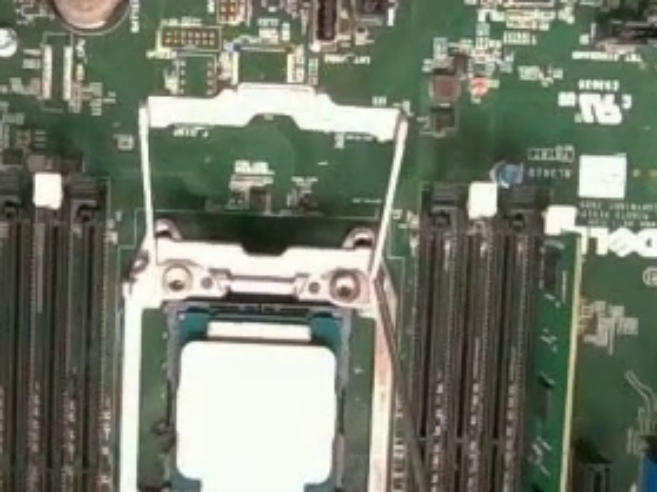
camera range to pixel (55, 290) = 25.9 centimeters
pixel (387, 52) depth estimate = 26.3 centimeters
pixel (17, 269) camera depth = 25.8 centimeters
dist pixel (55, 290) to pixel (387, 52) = 11.5 centimeters
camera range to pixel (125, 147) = 26.1 centimeters
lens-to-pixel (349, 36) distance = 26.2 centimeters
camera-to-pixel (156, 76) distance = 25.9 centimeters
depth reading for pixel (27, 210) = 25.2 centimeters
